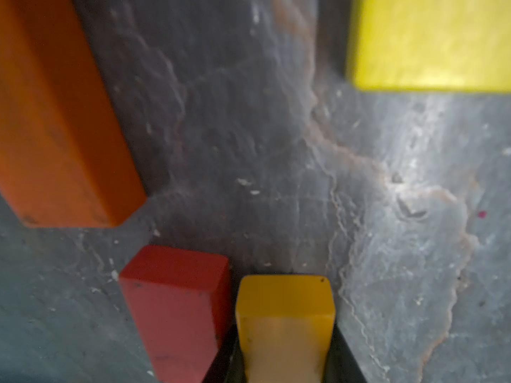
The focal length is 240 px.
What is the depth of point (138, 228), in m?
0.076
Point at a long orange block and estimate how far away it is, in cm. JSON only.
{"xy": [27, 105], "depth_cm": 4.5}
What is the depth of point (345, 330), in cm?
9.1
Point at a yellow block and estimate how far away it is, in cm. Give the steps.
Pixel: (285, 305)
Edges: (240, 344), (329, 344)
Size in the image = 329 - 240 = 89 px
Real size ≈ 2.7 cm
Distance = focal length × real size / size in the image = 240 × 2.7 / 89 = 7.3 cm
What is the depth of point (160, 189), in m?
0.068
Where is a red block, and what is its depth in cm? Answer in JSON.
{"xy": [173, 282], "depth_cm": 6.8}
